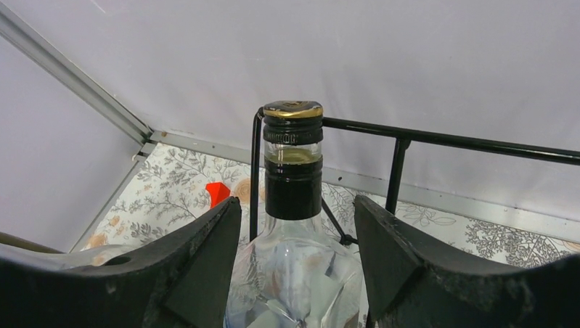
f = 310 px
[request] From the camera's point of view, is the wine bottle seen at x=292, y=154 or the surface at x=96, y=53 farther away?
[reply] Looks like the surface at x=96, y=53.
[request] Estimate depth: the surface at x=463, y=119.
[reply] Around 0.234 m.
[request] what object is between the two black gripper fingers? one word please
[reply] bottle
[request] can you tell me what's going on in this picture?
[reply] a gripper with two black fingers is around a clear glass bottle with a black and gold cap, with a black metal rail, a floral patterned surface and a pale wall behind it.
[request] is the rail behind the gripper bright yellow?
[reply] no, the rail is black.
